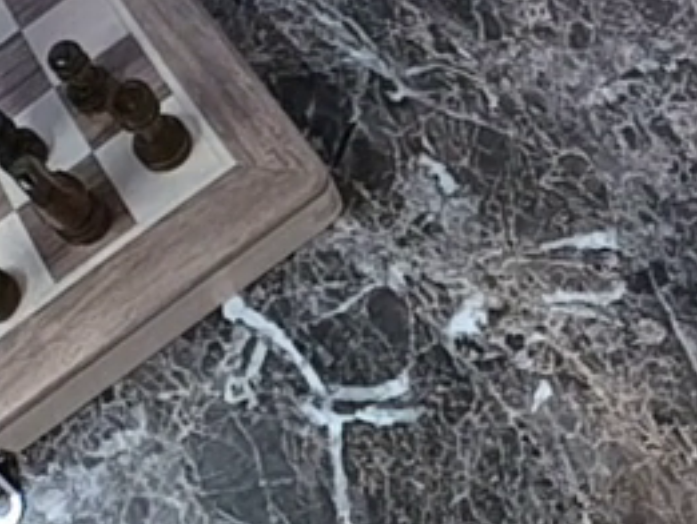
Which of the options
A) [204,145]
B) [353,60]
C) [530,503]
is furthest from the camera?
[353,60]

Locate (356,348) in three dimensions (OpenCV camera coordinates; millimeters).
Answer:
(2, 25, 267)

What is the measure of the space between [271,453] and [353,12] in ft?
0.486

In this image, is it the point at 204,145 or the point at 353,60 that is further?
the point at 353,60

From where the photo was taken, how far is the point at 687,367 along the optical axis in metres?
0.249

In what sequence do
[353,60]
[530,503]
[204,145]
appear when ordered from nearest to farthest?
1. [530,503]
2. [204,145]
3. [353,60]

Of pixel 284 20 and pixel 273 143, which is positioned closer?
pixel 273 143

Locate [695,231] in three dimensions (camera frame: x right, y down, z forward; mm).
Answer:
(104, -8, 261)

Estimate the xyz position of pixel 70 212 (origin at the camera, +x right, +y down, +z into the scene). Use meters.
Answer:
(-0.077, -0.013, 0.247)

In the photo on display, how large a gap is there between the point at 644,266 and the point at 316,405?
104 millimetres

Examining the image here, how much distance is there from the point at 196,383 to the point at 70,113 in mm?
93

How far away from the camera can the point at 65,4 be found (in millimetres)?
293

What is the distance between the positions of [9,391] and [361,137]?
133 mm

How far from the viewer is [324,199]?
10.28 inches

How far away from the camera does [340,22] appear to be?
11.93 inches

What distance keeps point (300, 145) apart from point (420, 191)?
0.136 feet

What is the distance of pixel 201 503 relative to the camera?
0.259m

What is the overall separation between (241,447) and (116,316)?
5.2cm

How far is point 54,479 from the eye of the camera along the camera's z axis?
26.9 cm

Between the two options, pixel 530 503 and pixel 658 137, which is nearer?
pixel 530 503

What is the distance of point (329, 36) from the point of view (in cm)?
30.2

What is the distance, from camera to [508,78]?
0.942 feet

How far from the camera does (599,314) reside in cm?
25.8
